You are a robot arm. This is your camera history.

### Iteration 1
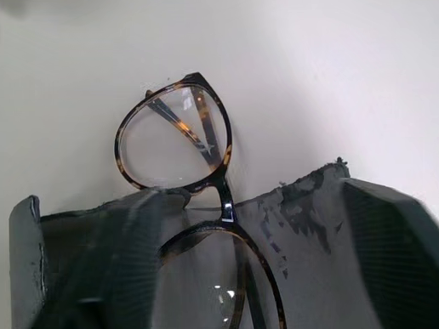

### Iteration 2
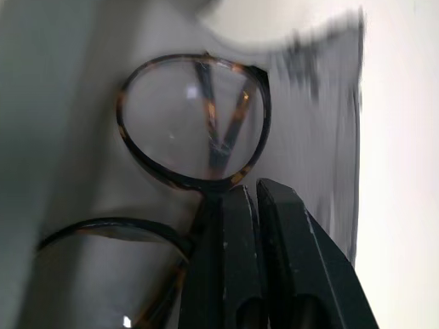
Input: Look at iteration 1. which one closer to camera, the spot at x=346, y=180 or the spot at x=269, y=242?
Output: The spot at x=346, y=180 is closer.
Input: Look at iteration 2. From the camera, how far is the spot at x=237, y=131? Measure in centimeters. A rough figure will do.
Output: Its depth is about 12 centimeters.
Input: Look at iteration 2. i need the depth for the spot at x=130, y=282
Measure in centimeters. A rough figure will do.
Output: About 9 centimeters.
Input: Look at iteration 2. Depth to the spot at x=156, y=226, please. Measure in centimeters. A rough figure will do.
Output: Depth: 9 centimeters.
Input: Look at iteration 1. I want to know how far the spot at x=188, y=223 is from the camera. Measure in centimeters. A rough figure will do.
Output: 13 centimeters.
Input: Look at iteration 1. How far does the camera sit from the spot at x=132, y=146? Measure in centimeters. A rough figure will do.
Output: Roughly 14 centimeters from the viewpoint.
